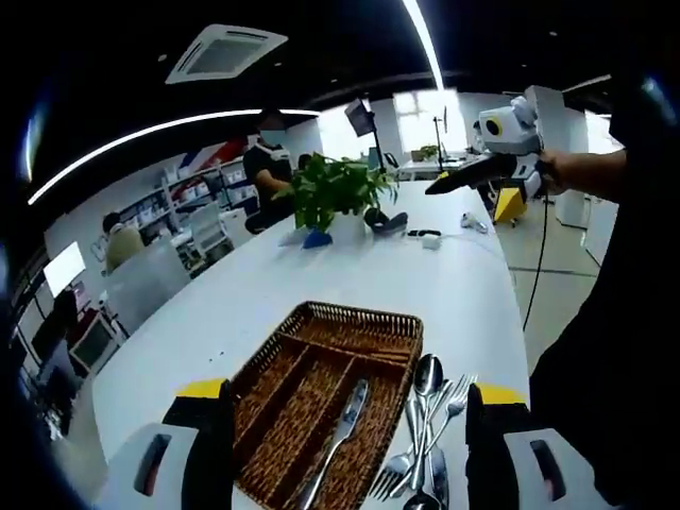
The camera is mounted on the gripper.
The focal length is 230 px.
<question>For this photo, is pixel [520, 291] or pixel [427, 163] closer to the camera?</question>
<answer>pixel [520, 291]</answer>
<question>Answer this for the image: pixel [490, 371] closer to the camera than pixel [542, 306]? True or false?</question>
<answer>true</answer>
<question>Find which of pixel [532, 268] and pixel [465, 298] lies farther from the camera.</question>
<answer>pixel [532, 268]</answer>
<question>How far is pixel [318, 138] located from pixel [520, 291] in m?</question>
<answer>5.63 metres</answer>
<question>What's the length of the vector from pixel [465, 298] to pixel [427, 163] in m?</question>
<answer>3.55 metres</answer>
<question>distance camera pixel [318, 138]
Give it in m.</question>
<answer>5.02 metres</answer>
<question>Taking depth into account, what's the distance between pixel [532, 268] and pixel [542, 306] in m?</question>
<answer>0.50 metres</answer>
